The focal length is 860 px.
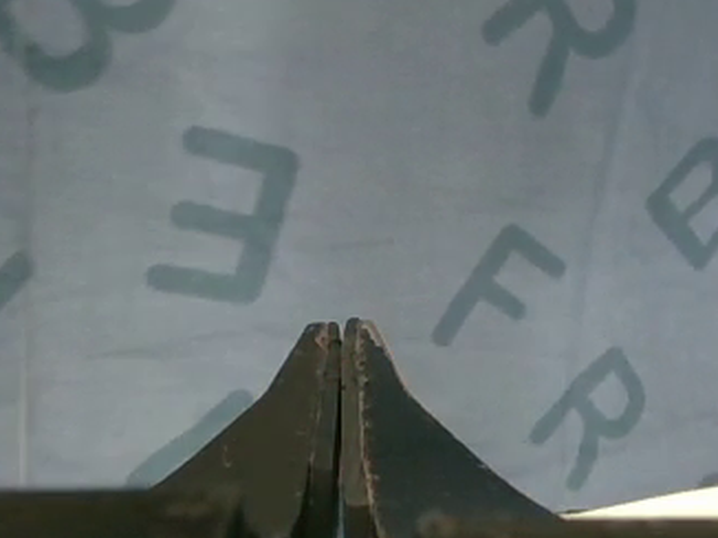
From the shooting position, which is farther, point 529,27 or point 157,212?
point 529,27

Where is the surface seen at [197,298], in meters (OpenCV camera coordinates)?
(-0.056, 0.010, 0.299)

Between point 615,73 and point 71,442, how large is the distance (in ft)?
0.806

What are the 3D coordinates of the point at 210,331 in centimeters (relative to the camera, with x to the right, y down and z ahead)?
(-5.3, 2.2, 30.4)

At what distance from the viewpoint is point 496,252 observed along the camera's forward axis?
34.3 centimetres

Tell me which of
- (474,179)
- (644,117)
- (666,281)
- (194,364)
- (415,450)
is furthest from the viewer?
(666,281)

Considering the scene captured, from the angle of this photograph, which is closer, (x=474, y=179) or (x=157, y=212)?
(x=157, y=212)

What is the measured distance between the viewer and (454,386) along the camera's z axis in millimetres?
356

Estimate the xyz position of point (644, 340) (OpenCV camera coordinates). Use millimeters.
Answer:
(127, 32, 390)

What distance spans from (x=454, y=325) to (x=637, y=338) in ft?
0.313

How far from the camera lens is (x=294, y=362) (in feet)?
0.411

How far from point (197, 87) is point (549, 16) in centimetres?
13.5

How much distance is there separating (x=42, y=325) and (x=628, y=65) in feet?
0.786

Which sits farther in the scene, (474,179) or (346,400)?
(474,179)

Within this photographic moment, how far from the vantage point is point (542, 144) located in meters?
0.335

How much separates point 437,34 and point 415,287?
0.095 m

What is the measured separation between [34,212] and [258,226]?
75 mm

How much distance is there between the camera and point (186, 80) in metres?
0.274

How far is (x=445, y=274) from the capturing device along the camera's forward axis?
337 millimetres

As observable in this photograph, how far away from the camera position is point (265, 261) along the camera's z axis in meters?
0.305

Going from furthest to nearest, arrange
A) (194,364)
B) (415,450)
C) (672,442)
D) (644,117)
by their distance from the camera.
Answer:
(672,442) > (644,117) > (194,364) > (415,450)

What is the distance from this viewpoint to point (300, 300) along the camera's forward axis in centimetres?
31.5

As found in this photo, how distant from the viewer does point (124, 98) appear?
26.8 centimetres
